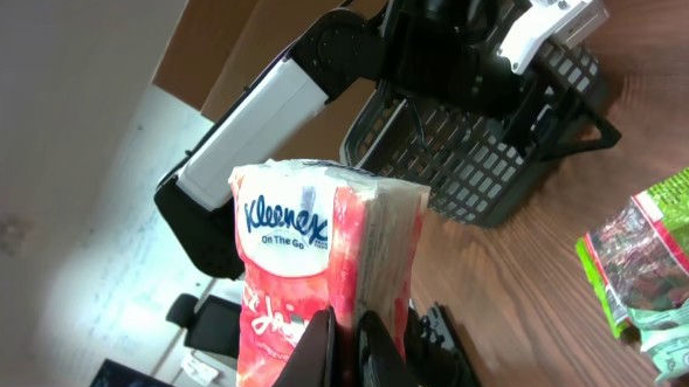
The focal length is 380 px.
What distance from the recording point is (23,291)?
106.22 inches

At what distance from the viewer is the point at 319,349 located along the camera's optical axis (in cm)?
7.2

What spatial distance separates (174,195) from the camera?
377 millimetres

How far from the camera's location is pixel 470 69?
1.061 ft

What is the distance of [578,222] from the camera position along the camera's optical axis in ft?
1.697

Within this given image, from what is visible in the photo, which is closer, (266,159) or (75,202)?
(266,159)

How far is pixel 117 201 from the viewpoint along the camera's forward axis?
8.258 feet

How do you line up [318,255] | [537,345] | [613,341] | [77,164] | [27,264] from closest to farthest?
[318,255], [613,341], [537,345], [77,164], [27,264]

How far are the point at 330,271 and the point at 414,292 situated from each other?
2.429 ft

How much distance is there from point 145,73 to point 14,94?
30.98 inches

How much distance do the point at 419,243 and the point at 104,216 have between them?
8.005 ft

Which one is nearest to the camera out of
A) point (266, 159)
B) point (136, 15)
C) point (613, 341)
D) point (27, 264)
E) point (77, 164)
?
point (266, 159)

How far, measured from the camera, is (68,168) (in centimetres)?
242.5

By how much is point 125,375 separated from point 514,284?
136.9 centimetres

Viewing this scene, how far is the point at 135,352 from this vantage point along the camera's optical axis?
2.944 meters

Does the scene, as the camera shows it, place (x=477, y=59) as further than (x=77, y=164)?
No

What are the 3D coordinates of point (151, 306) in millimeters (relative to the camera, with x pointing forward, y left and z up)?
(2808, 1425, -839)

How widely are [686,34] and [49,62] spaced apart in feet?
9.316

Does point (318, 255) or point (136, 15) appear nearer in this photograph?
point (318, 255)

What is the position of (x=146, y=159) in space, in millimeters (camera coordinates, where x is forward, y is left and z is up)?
(2439, 1271, 218)

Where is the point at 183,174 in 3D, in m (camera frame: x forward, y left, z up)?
(0.376, 0.160, 0.019)

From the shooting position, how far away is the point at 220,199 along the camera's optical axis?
38.4 centimetres

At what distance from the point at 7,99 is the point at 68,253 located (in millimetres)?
1042
